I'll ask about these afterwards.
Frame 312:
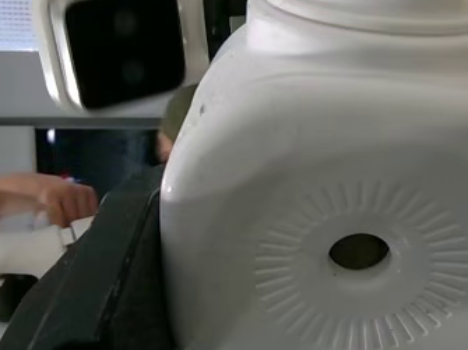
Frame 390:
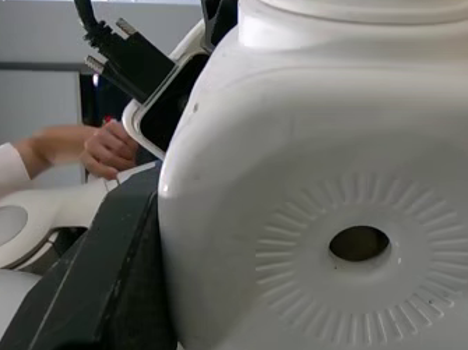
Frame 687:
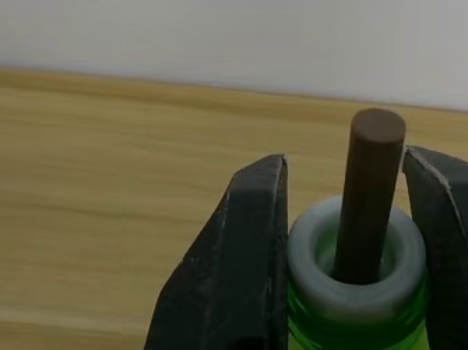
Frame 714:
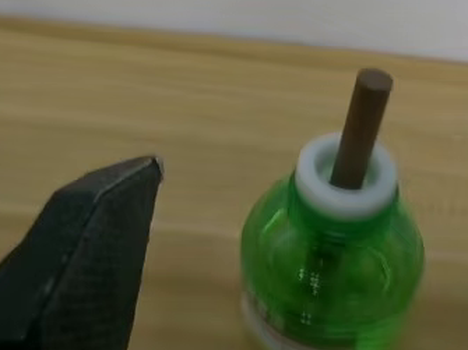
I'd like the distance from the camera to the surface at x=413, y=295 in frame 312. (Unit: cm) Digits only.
7.9
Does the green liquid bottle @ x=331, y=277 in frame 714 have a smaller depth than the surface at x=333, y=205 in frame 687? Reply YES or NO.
NO
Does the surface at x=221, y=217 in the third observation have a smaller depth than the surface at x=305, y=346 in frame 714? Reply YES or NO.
YES
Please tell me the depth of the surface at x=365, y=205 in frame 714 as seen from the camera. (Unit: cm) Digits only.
10.0
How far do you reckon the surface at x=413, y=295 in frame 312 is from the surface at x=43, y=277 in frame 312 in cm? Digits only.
5.0
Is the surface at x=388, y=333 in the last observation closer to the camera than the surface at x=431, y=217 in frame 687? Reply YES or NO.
NO
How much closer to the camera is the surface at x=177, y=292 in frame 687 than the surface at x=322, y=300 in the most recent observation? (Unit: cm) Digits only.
4.3
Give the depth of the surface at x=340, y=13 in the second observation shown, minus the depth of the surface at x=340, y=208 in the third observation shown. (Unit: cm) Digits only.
-2.4
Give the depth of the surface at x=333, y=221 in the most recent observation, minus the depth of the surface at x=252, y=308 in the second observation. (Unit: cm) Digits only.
2.1
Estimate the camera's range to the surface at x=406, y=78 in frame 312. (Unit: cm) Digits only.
6.5
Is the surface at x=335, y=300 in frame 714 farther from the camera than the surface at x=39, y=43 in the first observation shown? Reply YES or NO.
NO
